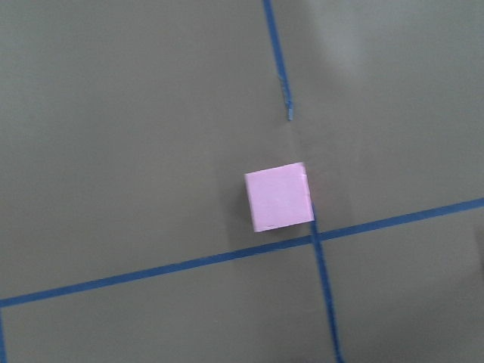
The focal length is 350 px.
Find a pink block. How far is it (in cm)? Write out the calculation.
Location: (277, 190)
Edge pixels: (249, 203), (309, 191)
Size in pixels = sqrt((309 - 249)**2 + (203 - 191)**2) = 61 px
Actual size ~ 6.3 cm
Distance from the camera = focal length * actual size / size in pixels = 350 * 6.3 / 61 = 36.1 cm
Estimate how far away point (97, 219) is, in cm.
43.5
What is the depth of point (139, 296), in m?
0.426
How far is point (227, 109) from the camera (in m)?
0.432
